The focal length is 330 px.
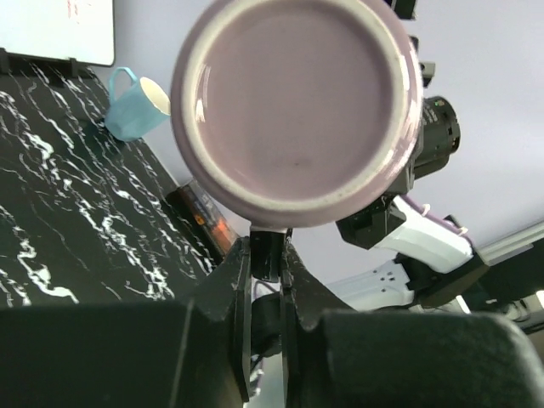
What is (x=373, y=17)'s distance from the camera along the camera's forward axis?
110 millimetres

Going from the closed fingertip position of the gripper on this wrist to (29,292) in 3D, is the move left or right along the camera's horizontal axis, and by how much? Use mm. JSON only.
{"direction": "left", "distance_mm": 259}

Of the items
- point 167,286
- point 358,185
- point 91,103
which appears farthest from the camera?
point 91,103

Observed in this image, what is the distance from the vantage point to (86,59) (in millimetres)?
621

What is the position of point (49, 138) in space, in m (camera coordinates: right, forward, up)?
(-0.329, 0.482, 0.102)

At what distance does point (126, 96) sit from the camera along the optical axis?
583 millimetres

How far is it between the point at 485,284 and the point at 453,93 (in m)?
0.536

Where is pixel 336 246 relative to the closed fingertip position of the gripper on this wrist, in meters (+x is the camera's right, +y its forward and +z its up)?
(0.163, 0.703, -0.083)

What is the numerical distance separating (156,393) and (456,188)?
33.96 inches

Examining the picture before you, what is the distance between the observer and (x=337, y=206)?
0.371 feet

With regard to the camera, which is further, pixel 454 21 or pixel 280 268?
pixel 454 21

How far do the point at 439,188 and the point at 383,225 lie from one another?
0.525 meters

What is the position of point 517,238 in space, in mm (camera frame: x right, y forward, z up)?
(584, 785, -75)

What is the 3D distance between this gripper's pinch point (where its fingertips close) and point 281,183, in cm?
4.4

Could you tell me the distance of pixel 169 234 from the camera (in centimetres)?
62.5

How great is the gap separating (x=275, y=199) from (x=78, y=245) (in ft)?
1.362

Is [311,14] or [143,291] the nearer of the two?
[311,14]

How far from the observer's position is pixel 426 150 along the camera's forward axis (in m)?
0.291

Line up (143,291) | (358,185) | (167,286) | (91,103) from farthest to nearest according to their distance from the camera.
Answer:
(91,103), (167,286), (143,291), (358,185)

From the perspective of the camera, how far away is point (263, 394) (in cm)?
61.9

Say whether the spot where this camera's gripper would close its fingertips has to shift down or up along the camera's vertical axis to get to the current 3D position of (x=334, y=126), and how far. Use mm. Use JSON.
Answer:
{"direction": "up", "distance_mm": 48}

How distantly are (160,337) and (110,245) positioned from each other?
508 millimetres

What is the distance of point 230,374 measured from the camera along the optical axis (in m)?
0.062

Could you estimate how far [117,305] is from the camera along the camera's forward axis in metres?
0.034

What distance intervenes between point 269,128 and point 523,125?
31.92 inches

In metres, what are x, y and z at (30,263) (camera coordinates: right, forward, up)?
(-0.272, 0.366, -0.063)

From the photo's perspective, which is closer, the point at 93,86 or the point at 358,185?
the point at 358,185
